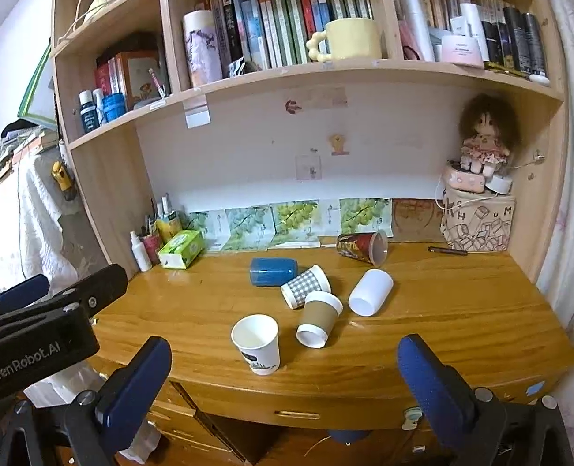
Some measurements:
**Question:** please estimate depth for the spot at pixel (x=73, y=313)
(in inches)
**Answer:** 3.2

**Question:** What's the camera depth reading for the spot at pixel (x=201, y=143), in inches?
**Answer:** 30.2

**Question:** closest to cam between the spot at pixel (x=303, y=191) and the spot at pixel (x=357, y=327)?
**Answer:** spot at pixel (x=357, y=327)

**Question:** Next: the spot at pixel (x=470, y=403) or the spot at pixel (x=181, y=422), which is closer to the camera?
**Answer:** spot at pixel (x=470, y=403)

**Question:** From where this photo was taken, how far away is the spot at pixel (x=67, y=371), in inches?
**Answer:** 20.6

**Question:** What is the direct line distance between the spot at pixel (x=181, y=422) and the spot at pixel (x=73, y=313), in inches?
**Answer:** 27.3

